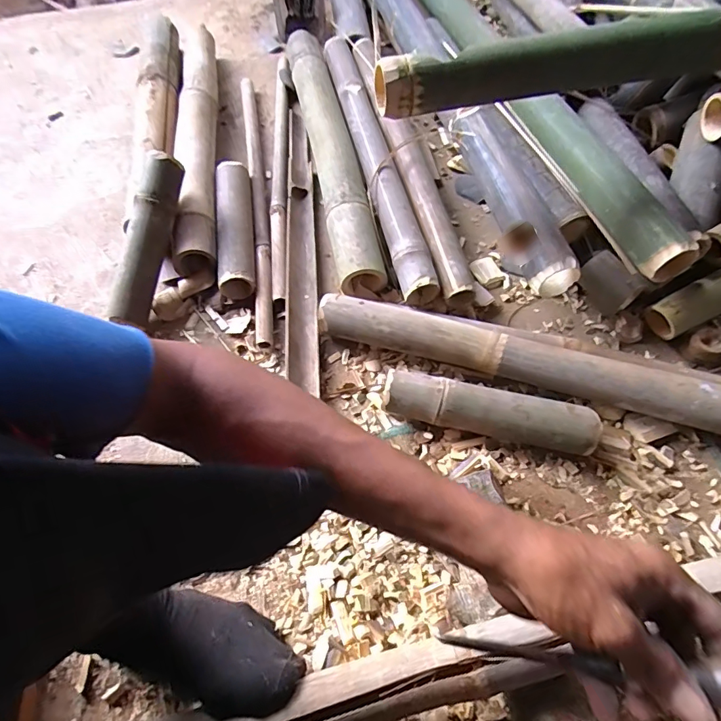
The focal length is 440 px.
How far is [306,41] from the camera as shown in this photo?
0.90 metres

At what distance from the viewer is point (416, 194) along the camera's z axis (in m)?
0.72

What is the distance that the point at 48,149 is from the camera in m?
0.90

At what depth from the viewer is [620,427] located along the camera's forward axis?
57.7 centimetres

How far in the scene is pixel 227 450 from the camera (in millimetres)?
274

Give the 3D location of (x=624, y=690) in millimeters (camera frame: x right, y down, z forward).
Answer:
(162, 202, 271)

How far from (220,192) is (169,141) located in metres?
0.13

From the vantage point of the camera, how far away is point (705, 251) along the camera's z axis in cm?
59.3

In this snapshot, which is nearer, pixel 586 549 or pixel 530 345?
pixel 586 549

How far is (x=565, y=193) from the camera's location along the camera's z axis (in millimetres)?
668

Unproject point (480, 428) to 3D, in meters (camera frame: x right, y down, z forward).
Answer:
(0.150, 0.085, 0.554)

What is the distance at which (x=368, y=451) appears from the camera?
0.932 feet

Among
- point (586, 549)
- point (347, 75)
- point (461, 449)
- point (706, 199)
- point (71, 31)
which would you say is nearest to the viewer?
point (586, 549)

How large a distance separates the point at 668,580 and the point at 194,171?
0.78m

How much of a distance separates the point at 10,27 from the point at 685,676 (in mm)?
1649

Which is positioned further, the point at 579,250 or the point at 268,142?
the point at 268,142

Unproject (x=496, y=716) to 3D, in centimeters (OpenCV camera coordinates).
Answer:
(13.8, 36.0, 44.7)

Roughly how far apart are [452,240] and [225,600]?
22.32 inches

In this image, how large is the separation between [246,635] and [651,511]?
48.0cm

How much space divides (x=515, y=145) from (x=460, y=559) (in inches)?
27.04

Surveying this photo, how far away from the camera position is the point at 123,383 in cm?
24.6

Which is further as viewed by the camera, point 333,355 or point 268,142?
point 268,142

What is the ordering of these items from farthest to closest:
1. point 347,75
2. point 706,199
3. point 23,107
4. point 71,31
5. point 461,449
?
point 71,31
point 23,107
point 347,75
point 706,199
point 461,449
